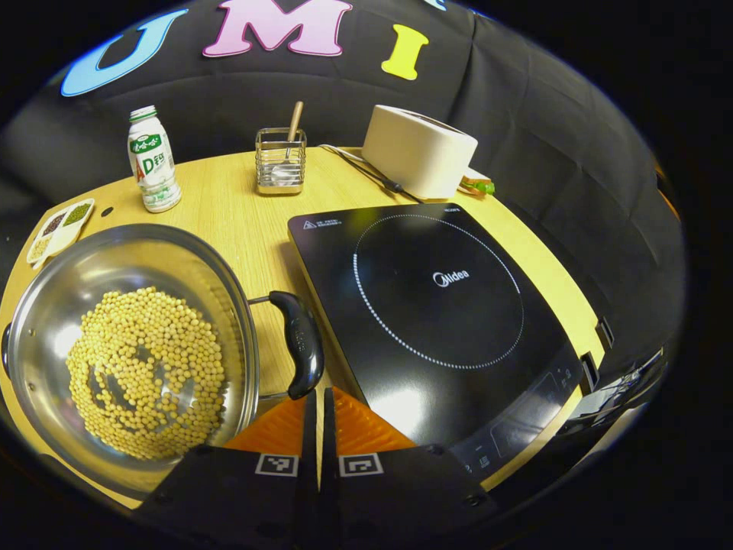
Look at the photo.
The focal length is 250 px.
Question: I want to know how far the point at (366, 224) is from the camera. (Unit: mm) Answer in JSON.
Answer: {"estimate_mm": 257}

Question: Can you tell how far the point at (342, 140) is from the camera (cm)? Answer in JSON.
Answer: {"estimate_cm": 62.2}

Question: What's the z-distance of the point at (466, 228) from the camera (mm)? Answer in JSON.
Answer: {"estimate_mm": 304}

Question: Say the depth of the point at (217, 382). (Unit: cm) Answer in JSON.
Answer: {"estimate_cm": 15.3}

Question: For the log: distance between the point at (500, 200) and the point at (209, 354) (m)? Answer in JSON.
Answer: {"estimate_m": 1.104}

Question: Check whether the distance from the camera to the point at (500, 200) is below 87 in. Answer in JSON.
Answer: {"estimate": true}

